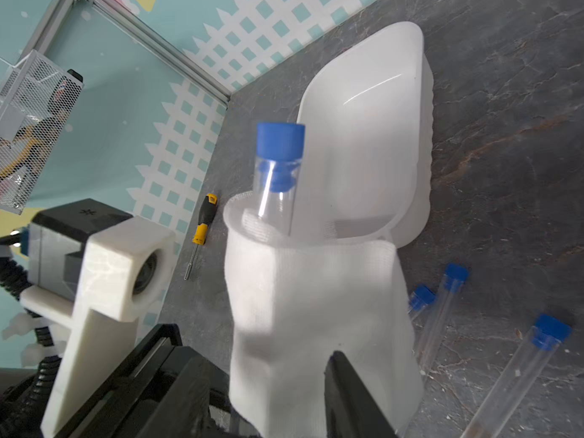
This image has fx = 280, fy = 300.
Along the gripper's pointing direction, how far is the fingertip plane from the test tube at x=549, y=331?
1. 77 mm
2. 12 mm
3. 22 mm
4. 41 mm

1

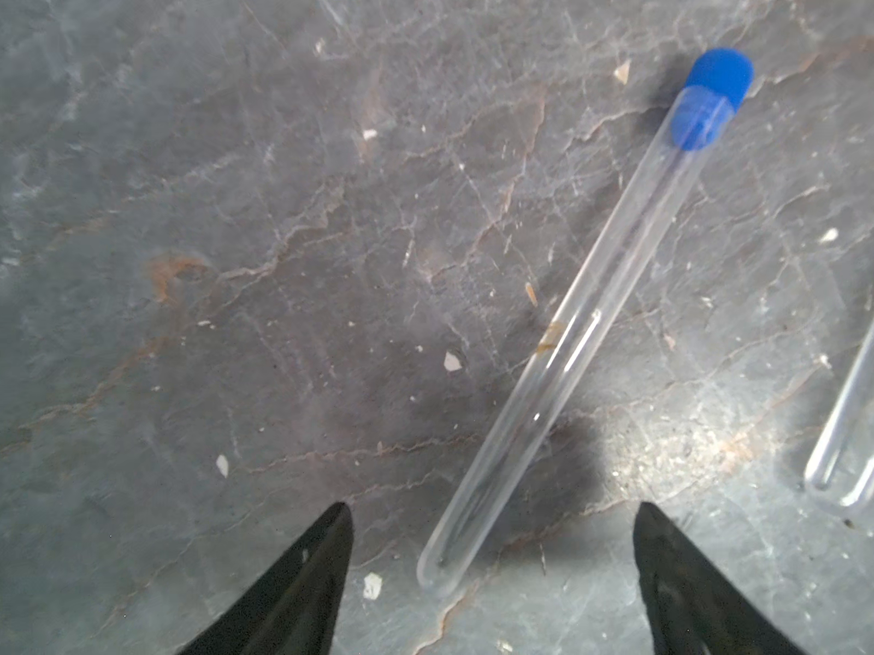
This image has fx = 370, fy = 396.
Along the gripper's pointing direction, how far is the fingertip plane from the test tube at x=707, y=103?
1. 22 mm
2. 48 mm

2

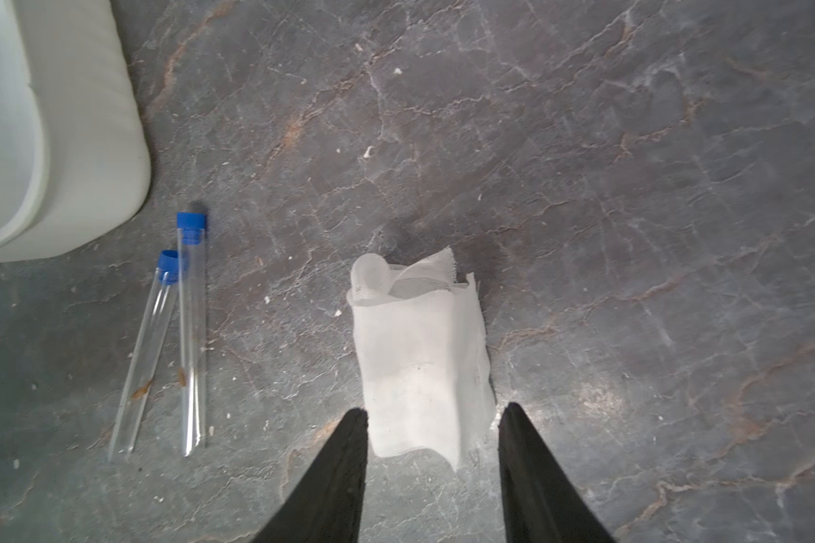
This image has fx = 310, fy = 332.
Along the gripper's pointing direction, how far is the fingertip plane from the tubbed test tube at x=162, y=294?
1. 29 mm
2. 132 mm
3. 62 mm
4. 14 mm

2

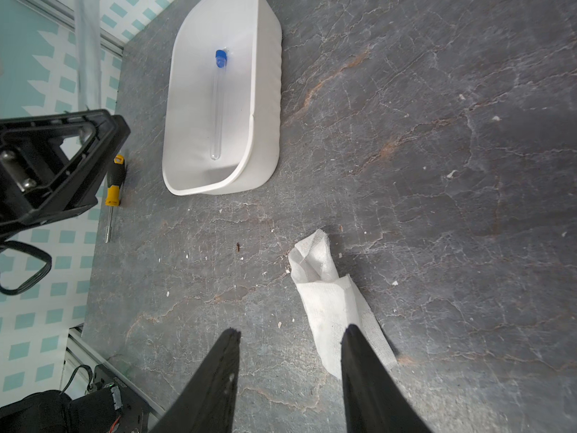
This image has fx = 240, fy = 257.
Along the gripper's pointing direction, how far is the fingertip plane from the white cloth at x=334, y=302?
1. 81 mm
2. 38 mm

1

